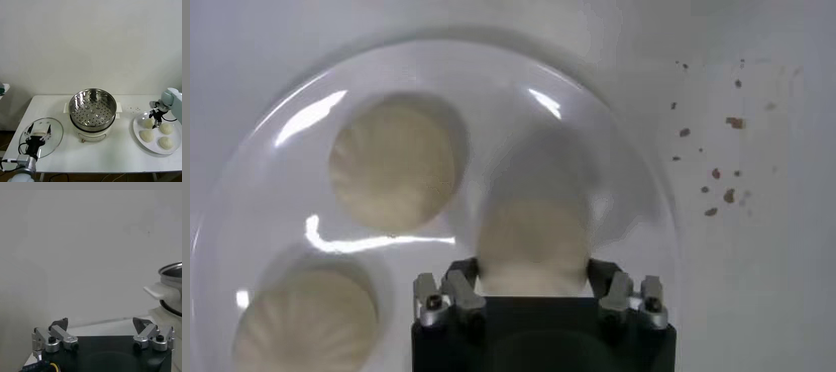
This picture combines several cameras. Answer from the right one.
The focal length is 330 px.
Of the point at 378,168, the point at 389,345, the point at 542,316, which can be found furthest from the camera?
the point at 389,345

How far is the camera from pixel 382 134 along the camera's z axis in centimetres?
22.3

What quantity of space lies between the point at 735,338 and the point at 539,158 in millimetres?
214

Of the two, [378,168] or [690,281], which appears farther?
[690,281]

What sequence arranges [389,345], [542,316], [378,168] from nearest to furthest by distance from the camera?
[542,316] < [378,168] < [389,345]

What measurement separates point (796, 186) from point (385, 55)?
32.4 centimetres

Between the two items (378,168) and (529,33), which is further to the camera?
(529,33)

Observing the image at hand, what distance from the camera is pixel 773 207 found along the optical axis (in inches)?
10.21

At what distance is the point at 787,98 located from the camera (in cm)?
25.6

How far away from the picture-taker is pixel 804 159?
259mm

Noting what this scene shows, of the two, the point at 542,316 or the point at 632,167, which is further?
the point at 632,167

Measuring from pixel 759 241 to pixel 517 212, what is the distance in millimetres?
197

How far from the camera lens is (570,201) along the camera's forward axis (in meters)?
0.245

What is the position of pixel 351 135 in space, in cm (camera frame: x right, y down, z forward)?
(-11.2, -3.5, 22.3)

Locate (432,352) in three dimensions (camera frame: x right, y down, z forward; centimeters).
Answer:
(-3.3, 6.5, 13.0)

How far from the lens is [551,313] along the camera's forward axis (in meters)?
0.155

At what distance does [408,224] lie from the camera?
0.229 m

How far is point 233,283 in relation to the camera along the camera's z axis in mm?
226

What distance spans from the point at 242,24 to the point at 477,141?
185 millimetres

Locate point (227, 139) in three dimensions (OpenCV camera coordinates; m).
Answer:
(-0.207, -0.035, 0.234)

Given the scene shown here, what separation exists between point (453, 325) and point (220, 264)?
0.190 m

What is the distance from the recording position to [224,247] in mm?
222

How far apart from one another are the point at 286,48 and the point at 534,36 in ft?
0.587
